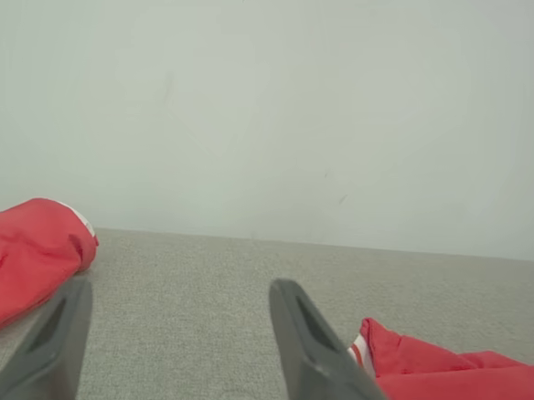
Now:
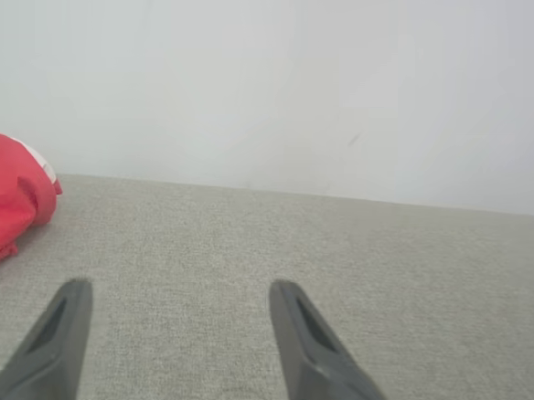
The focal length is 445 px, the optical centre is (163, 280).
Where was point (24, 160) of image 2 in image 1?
[71, 220]
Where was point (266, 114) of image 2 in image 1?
[266, 174]
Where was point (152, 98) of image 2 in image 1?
[168, 162]
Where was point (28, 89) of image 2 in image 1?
[64, 156]
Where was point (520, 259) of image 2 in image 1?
[478, 295]
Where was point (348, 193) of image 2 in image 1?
[342, 240]
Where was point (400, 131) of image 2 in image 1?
[385, 186]
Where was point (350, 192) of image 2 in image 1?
[344, 239]
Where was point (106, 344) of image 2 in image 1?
[137, 359]
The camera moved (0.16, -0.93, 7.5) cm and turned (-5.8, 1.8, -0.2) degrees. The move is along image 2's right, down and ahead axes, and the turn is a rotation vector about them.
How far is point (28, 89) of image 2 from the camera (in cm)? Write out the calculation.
Match in image 1: (64, 156)
Lens distortion: small
Corrected for the turn = (64, 156) rotated by (5.8, -1.8, 0.2) degrees = (46, 104)
Shift in x = 46 - 28 = 18 px
Pixels from centre = 46 - 163 = -117 px
Depth = (focal length · move right - pixels from centre · move ahead) / shift = (445 · 0.16 - (-117) · 7.5) / 18 = (71.2 - (-877.5)) / 18 = 948.7 / 18 = 52.7 cm
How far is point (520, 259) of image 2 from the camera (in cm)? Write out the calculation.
Match in image 1: (478, 295)
Lens distortion: too large to triangulate
Estimated depth ≈ 32.7 cm
